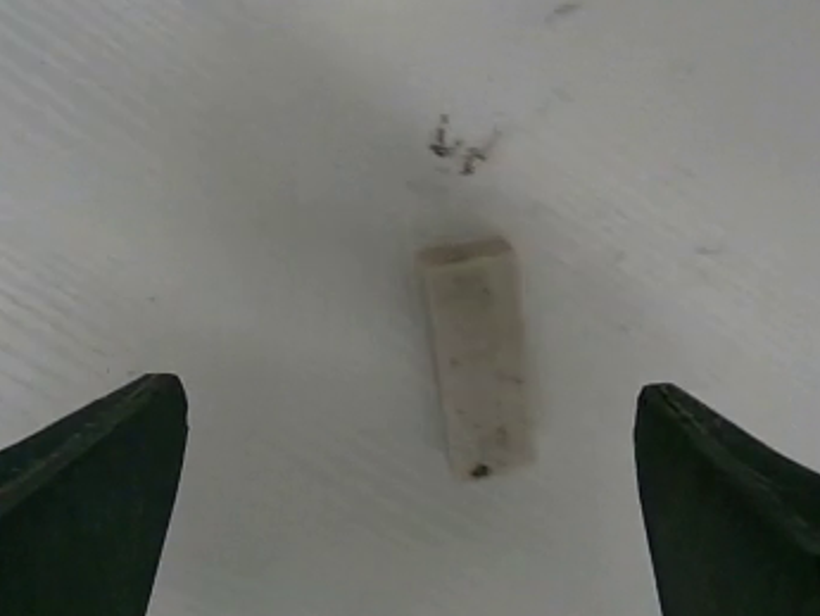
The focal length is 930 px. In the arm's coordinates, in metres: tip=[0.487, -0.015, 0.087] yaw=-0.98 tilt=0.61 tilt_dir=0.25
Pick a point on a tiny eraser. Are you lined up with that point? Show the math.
Tiny eraser: pixel (474, 288)
Where the gripper would land if lowered straight down: (351, 283)
Offset right in the image ≈ 0.027 m
Offset up in the image ≈ 0.000 m
Image right, in the arm's axes = (cos(yaw), sin(yaw)) = (cos(-0.98), sin(-0.98)) = (0.557, -0.830)
Image up, in the arm's axes = (-sin(yaw), cos(yaw)) = (0.830, 0.557)
Move = offset right × image right + offset up × image up = 0.027 × (0.557, -0.830) + 0.000 × (0.830, 0.557) = (0.015, -0.022) m
Goal = tip + move = (0.487, -0.015) + (0.015, -0.022) = (0.502, -0.037) m
Distance to move = √(0.015² + (-0.022)²) = 0.027 m
Lined up (within 0.02 m)? 0.027 ≥ 0.02, so no
